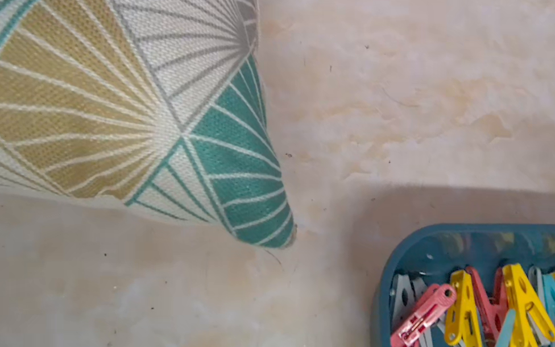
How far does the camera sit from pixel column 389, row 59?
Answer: Around 37.0 centimetres.
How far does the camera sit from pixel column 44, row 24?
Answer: Around 17.0 centimetres.
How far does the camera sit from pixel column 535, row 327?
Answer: Around 25.4 centimetres.
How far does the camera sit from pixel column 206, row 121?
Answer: Around 18.2 centimetres.
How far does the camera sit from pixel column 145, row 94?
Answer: Around 17.7 centimetres.
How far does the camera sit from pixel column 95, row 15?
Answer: Around 17.4 centimetres.
